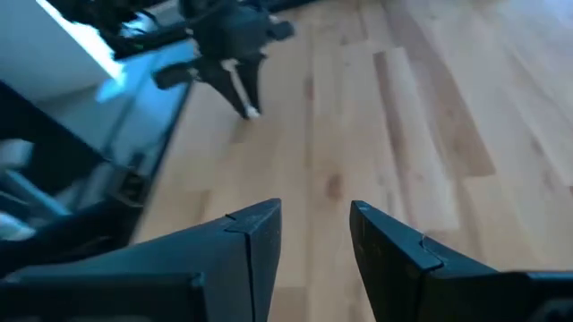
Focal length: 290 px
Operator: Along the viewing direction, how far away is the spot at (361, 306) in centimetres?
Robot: about 23.7 centimeters
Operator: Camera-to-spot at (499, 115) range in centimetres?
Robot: about 30.1 centimeters
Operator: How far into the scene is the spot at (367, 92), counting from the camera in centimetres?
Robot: about 38.2 centimeters
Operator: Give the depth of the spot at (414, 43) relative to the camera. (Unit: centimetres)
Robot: about 41.1 centimeters
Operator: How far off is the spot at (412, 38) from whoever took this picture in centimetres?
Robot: about 41.9 centimeters
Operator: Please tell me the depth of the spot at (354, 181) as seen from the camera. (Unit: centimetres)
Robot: about 30.9 centimeters
